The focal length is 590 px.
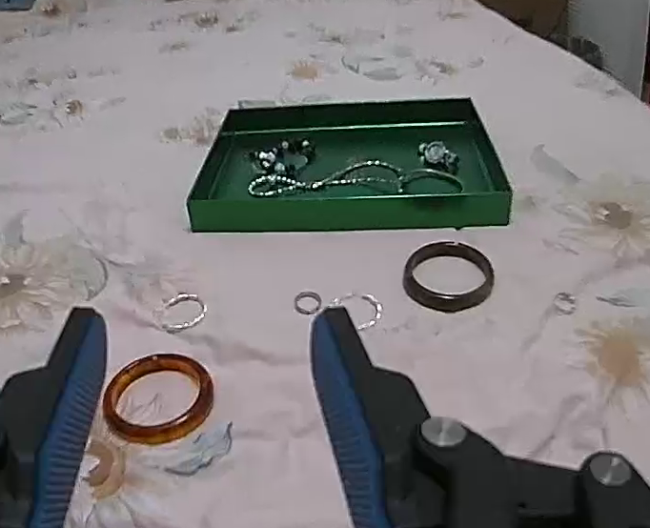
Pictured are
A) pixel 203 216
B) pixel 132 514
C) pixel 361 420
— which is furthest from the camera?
pixel 203 216

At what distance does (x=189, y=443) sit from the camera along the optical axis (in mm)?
354

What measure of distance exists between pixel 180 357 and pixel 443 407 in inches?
7.30

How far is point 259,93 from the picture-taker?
31.48 inches

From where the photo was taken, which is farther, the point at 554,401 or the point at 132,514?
the point at 554,401

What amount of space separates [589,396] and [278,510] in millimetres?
214

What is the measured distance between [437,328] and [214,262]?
0.658 ft

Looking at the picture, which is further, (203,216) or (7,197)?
(7,197)

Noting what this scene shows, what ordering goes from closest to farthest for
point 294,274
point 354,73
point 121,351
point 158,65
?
point 121,351 < point 294,274 < point 354,73 < point 158,65

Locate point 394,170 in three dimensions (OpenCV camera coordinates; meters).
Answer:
(0.074, -0.096, 0.610)

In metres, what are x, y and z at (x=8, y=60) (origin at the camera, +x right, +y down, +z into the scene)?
(-0.678, -0.429, 1.072)

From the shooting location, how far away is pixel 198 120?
73.8 centimetres

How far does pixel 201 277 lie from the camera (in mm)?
488

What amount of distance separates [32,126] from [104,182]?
0.252m

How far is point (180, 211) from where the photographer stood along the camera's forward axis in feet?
1.873

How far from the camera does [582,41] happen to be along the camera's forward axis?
67.10 inches

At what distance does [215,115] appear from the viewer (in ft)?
2.459

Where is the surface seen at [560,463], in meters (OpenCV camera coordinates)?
(0.150, 0.127, 0.332)

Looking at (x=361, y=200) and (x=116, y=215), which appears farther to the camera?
(x=116, y=215)

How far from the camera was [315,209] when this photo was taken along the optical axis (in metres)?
0.524

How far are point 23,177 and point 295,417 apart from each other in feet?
1.581

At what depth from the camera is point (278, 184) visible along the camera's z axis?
0.600 metres

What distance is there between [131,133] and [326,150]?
266 millimetres
